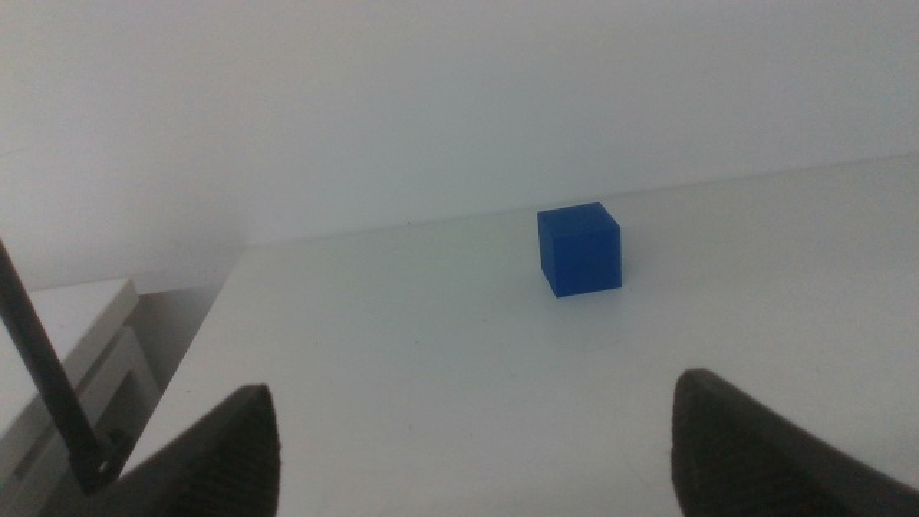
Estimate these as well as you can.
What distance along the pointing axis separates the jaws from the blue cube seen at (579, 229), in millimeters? 347 millimeters
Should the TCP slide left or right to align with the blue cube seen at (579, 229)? Right
